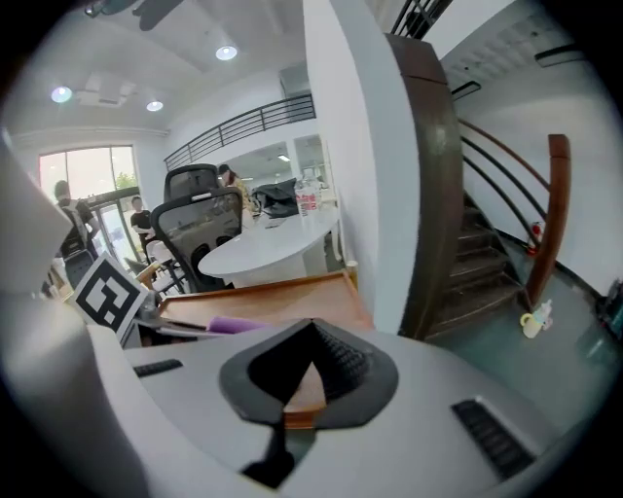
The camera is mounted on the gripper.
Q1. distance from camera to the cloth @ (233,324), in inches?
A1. The depth is 6.6 in.

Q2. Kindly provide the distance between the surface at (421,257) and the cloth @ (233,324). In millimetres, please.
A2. Best guess: 422 mm.

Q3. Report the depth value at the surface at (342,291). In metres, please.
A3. That's 0.330 m.

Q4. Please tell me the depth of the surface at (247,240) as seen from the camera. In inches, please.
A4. Depth: 22.3 in.

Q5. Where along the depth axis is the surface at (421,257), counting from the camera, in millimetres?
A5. That's 321 mm.

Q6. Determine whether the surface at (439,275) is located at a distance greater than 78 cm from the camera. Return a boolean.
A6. False

